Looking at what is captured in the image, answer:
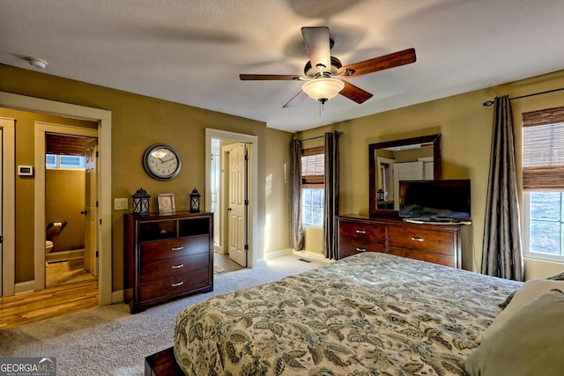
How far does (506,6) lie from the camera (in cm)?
172

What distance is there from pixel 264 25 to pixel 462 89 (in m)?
2.61

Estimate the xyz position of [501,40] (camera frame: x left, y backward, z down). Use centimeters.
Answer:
(-175, -210, -118)

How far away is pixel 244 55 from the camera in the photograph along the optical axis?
2.33 meters

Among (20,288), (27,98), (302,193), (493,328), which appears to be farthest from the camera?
(302,193)

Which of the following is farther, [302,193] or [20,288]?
[302,193]

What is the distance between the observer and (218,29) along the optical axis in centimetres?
196

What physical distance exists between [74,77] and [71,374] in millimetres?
2743

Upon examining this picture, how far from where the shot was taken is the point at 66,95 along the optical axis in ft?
9.18

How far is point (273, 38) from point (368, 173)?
275 cm

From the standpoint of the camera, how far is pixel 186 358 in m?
1.32

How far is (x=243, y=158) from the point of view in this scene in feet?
15.0

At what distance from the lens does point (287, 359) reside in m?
0.97

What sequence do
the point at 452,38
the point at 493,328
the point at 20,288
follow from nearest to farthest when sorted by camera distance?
the point at 493,328, the point at 452,38, the point at 20,288

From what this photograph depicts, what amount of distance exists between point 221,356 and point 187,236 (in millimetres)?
2271

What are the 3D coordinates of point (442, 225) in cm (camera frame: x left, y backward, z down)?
(-185, -303, 43)

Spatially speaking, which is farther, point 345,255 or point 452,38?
point 345,255

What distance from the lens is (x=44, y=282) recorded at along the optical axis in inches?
138

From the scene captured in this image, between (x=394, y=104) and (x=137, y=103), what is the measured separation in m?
3.43

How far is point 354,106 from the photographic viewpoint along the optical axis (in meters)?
3.75

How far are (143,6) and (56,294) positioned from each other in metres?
3.57

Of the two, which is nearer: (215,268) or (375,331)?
(375,331)

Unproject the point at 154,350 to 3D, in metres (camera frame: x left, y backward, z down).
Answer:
(1.05, -2.17, 1.34)
